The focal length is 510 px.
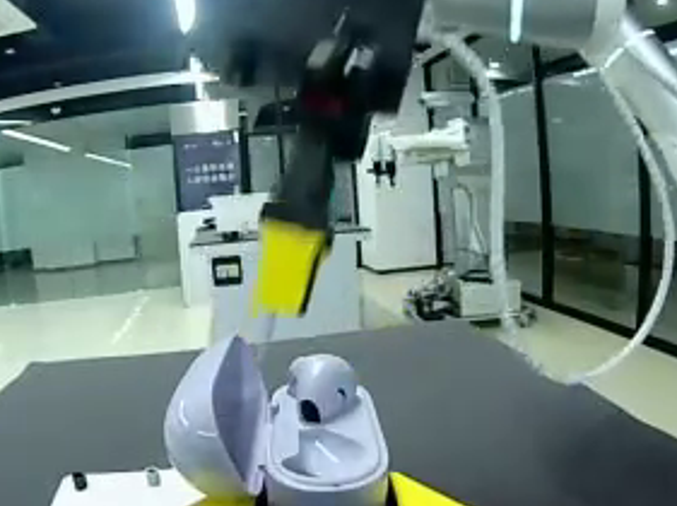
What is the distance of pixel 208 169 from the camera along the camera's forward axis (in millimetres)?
4141

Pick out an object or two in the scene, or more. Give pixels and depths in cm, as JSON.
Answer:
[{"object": "earbud case", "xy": [328, 475], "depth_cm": 9.3}]

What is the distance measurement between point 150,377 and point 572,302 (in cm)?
321.1

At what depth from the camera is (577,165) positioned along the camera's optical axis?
3.111 meters

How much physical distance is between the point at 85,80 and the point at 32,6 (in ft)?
5.334

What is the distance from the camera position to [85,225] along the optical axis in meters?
4.626

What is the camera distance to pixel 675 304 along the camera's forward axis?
93.45 inches

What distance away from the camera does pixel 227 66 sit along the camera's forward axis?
231 mm

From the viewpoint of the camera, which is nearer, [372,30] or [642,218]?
[372,30]

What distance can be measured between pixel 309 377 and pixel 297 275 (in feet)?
0.326

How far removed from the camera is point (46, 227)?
454.3cm

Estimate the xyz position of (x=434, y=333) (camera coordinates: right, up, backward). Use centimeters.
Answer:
(13.6, -11.3, -70.2)

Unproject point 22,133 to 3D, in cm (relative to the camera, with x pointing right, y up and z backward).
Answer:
(-327.5, 129.7, -446.3)

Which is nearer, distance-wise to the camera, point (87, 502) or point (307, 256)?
point (307, 256)

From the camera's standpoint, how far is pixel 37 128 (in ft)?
14.753

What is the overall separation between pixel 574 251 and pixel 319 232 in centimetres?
342.0

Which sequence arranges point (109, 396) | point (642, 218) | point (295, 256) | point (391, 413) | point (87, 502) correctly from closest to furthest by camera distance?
point (295, 256) → point (87, 502) → point (391, 413) → point (109, 396) → point (642, 218)

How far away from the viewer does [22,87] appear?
4181 mm
